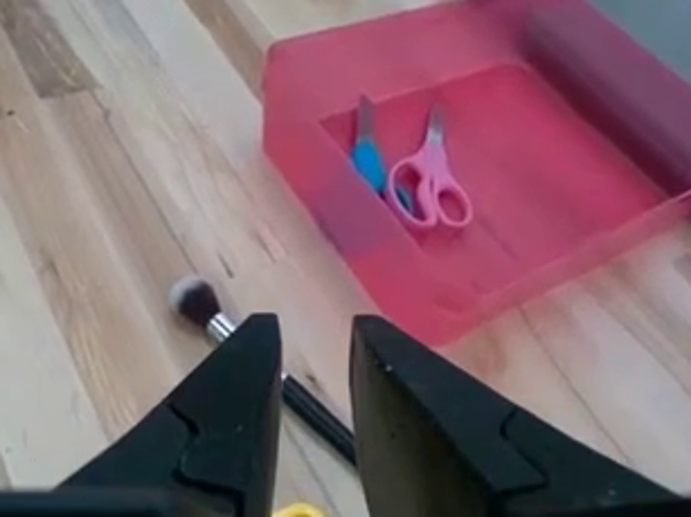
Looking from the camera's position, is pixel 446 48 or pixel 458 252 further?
pixel 446 48

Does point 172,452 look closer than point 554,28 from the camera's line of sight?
Yes

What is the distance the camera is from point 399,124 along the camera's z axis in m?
0.501

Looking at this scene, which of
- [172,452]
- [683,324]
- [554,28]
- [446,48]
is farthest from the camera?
[554,28]

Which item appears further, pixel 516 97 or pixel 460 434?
pixel 516 97

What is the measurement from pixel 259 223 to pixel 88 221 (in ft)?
0.317

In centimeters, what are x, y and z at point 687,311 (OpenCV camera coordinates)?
(20.2, 3.1, 47.0)

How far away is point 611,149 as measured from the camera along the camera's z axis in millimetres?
539

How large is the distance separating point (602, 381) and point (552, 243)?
0.091m

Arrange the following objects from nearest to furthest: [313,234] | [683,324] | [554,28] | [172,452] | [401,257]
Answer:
[172,452] → [401,257] → [313,234] → [683,324] → [554,28]

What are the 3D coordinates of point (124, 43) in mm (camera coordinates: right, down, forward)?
(-151, -147, 479)

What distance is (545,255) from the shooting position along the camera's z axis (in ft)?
1.523

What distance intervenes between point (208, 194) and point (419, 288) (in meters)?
0.139

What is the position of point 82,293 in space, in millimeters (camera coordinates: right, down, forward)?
(-135, 18, 361)

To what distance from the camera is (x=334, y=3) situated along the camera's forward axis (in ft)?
1.869

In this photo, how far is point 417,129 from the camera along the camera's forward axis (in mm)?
502

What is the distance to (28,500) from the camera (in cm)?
3.5

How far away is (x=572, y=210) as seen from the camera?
1.616 ft

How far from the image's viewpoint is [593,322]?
0.445m

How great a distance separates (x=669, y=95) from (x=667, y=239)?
94mm

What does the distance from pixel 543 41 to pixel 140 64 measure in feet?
0.969

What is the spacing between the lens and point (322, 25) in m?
0.547

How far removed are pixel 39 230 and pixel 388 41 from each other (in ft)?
0.804
